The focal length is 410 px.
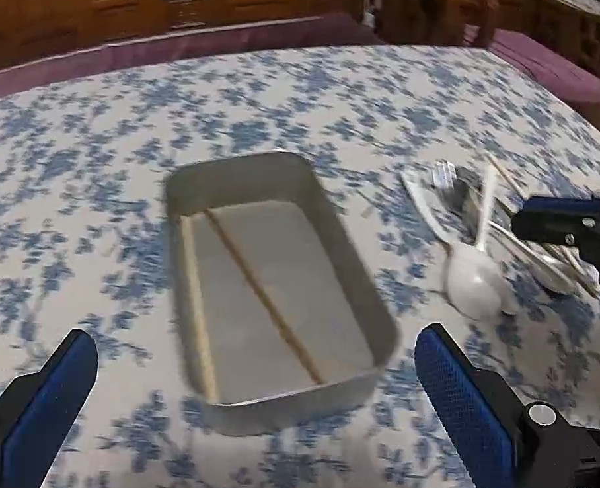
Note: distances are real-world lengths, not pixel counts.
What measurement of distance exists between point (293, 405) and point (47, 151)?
0.44 meters

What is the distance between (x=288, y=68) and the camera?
2.004 feet

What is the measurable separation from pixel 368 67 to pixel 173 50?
1.978 feet

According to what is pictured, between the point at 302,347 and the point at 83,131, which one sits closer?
the point at 302,347

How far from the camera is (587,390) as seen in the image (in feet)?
0.80

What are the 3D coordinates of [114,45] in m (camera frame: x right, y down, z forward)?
(-0.545, -0.590, 1.018)

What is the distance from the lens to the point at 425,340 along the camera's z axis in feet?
0.38

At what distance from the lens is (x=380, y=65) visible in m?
0.64

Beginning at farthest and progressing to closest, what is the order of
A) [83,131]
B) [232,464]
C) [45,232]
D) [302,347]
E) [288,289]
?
[83,131], [45,232], [288,289], [302,347], [232,464]

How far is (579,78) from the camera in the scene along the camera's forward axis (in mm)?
990

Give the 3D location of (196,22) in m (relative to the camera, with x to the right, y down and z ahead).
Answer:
(-0.317, -0.702, 1.126)

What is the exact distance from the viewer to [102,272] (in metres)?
0.31

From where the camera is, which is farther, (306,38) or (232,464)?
(306,38)

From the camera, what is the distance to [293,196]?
1.212ft

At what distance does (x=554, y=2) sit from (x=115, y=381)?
180.0 cm

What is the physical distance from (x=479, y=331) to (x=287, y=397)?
0.17 m

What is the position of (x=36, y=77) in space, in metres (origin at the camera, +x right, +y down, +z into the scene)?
(-0.734, -0.464, 0.894)

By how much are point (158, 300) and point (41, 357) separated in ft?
0.34

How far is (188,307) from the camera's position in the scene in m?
0.29

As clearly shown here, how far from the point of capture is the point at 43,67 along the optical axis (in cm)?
93.8

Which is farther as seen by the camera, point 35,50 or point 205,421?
point 35,50

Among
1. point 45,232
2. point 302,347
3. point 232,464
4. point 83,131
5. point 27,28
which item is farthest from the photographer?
point 27,28

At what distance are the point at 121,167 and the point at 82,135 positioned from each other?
0.11 metres
